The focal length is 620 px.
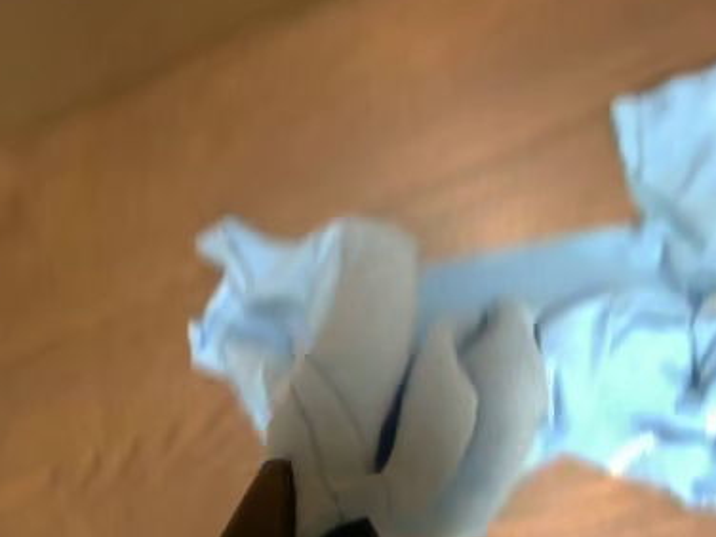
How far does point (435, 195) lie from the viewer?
1.385ft

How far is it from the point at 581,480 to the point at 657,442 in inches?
1.93

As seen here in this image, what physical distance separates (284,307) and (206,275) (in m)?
0.07

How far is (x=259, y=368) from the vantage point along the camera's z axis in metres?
0.39

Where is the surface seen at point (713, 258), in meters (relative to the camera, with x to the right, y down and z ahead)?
(0.207, -0.006, 0.379)

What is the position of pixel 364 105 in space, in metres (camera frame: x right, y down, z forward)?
(0.003, -0.115, 0.439)

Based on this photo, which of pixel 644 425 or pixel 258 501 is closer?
pixel 258 501

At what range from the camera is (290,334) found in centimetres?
39.6

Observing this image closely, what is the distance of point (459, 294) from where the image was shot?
409 mm

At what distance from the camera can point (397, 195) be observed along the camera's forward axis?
42.5cm

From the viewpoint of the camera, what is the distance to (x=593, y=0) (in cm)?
43.6

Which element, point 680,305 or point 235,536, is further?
point 680,305

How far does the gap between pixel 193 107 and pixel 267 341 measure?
187 mm

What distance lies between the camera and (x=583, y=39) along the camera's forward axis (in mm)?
431

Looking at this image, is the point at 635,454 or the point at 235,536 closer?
the point at 235,536

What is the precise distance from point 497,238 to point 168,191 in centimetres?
23.4

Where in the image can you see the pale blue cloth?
(400, 385)

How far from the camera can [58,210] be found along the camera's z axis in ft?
1.47
